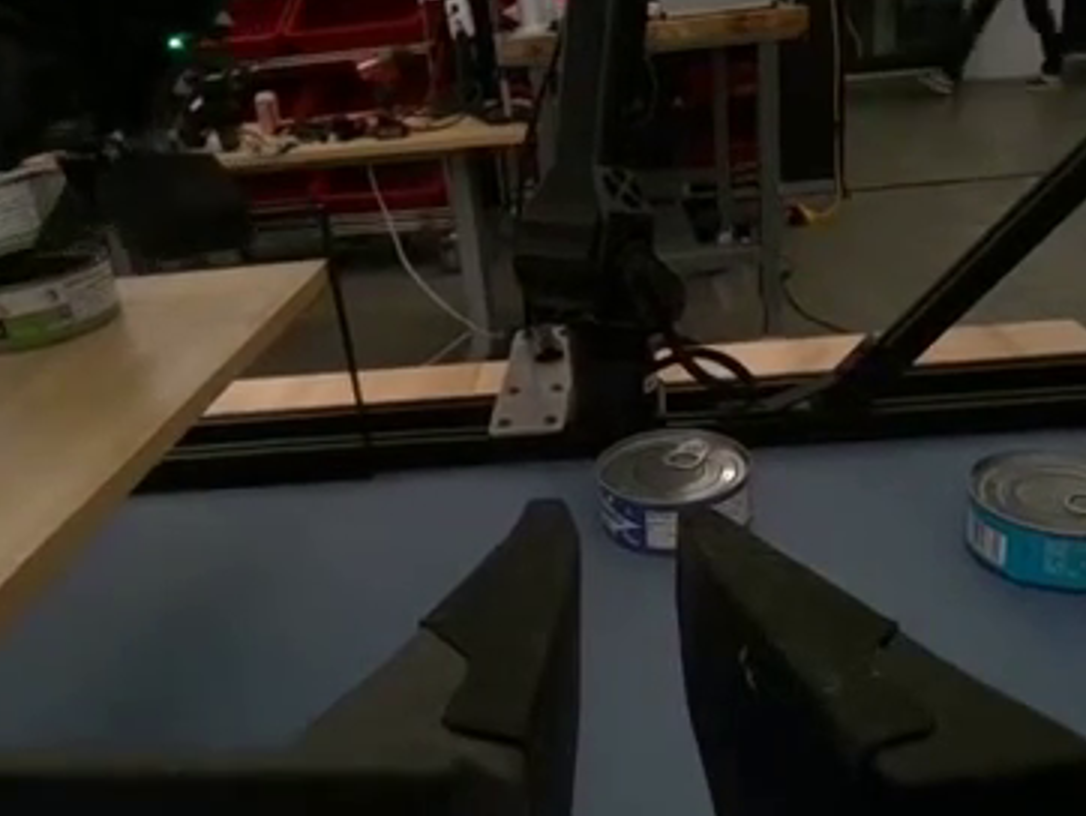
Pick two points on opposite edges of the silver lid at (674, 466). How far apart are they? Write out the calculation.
True size ≈ 8.2 cm
Edge pixels: (601, 466), (748, 466)
Size in the image = 748 − 601 = 147 px
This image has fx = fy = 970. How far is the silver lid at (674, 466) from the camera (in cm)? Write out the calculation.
Distance from the camera = focal length × true size / size in the image = 970 × 8.2 / 147 = 54.1 cm
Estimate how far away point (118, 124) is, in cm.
42.3
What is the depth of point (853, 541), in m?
0.510
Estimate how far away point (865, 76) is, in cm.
487.0
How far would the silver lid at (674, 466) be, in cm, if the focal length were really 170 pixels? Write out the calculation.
Distance from the camera = focal length × true size / size in the image = 170 × 8.2 / 147 = 9.5 cm
